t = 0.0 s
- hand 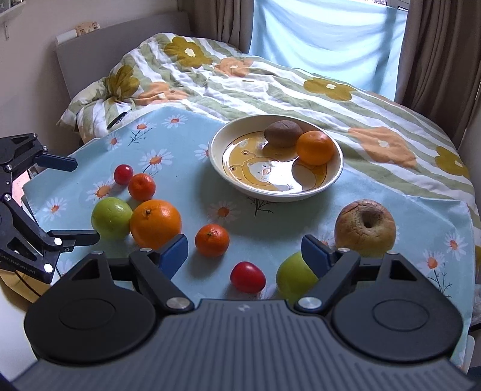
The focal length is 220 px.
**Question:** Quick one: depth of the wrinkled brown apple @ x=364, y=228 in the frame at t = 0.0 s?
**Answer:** 19.7 centimetres

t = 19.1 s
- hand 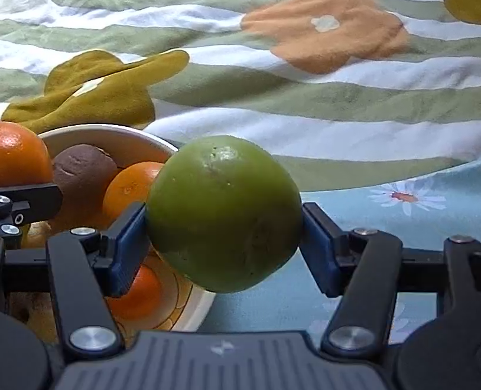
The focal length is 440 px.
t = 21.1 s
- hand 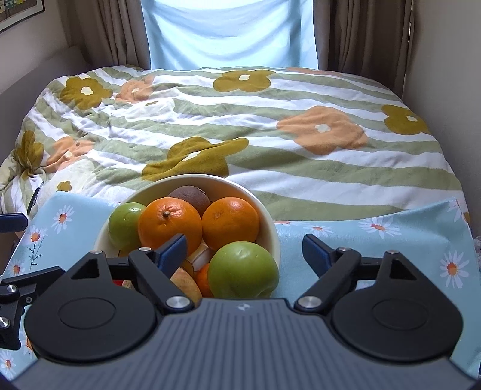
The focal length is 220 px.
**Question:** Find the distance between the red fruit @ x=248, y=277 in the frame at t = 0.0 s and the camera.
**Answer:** 19.7 centimetres

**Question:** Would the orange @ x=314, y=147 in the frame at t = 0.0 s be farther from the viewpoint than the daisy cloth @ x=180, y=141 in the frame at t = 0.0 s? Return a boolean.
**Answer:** false

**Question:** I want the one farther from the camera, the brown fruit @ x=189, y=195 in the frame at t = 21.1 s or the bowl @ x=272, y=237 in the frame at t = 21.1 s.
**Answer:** the brown fruit

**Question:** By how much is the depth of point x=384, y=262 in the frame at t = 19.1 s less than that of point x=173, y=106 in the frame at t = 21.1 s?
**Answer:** 73.6 centimetres

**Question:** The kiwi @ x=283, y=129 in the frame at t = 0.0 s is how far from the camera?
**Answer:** 34.0 centimetres

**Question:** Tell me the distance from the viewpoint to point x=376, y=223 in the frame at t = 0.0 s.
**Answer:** 19.6 centimetres

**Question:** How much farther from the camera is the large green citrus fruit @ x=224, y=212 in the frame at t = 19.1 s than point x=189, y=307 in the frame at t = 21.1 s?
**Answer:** 5.9 centimetres

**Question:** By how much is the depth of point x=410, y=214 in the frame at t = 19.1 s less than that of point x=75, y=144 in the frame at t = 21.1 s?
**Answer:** 45.7 centimetres

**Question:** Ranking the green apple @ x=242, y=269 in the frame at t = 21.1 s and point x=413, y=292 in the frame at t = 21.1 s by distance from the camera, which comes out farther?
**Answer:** the green apple @ x=242, y=269 in the frame at t = 21.1 s

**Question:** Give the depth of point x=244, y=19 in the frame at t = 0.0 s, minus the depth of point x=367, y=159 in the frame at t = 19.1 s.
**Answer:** 76.7 centimetres

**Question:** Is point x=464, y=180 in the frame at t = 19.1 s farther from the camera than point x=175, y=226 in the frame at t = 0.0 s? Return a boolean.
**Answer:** true

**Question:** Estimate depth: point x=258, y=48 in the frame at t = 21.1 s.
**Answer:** 119.3 centimetres

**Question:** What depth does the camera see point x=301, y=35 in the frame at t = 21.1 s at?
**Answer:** 110.1 centimetres

